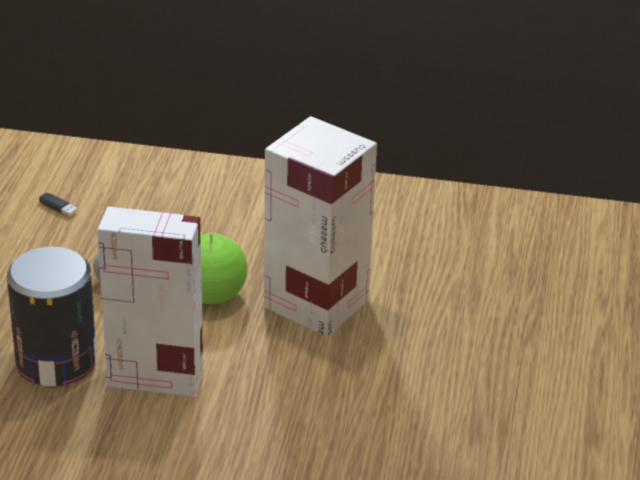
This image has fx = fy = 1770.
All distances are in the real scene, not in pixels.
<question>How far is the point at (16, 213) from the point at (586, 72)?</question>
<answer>2.2 ft</answer>
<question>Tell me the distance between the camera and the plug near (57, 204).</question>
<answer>6.0 ft</answer>
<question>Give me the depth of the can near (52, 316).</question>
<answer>5.1 ft</answer>
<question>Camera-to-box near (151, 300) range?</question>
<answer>5.0 ft</answer>
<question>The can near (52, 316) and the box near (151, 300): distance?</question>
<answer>0.3 ft</answer>
